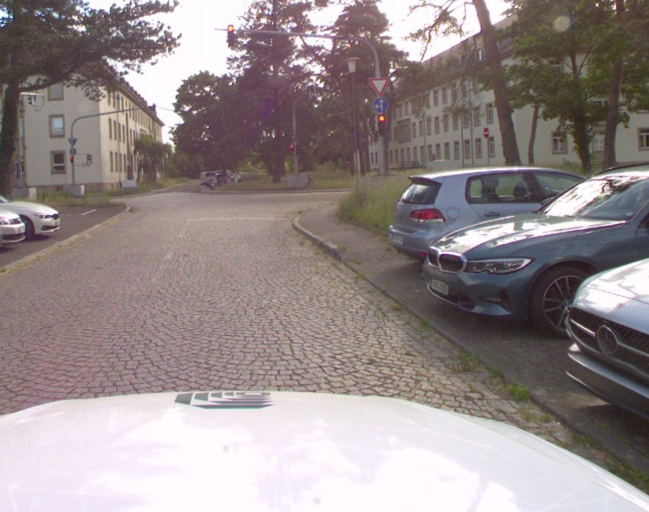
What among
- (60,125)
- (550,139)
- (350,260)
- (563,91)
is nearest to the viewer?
(350,260)

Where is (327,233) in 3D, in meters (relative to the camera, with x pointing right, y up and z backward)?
(-0.04, 0.53, -13.70)

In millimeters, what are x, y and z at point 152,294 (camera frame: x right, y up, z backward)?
(-2247, -502, -7414)

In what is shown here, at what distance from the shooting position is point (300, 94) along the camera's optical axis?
44294 mm

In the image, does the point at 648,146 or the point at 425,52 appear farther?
the point at 648,146

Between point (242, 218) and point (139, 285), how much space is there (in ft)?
38.5

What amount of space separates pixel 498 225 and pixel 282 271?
365 centimetres

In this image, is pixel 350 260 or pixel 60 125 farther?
pixel 60 125

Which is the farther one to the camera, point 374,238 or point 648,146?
point 648,146

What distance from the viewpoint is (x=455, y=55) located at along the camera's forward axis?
2576 cm

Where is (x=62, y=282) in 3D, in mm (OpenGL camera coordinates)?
(-3960, -430, -8382)

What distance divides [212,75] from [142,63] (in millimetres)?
24303

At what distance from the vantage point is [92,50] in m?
22.6

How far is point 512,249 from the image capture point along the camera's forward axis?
19.0 feet

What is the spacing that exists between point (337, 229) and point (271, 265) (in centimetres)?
508

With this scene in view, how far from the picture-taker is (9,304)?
690cm

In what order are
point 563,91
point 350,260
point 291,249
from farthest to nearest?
point 563,91 > point 291,249 > point 350,260

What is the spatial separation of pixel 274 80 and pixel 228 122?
577 centimetres

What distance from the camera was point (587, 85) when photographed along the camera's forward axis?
32434mm

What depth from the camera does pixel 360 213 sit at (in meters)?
15.5

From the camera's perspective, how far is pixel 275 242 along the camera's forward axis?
12.9 meters

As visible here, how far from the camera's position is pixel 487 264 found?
232 inches

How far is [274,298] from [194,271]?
2416 millimetres
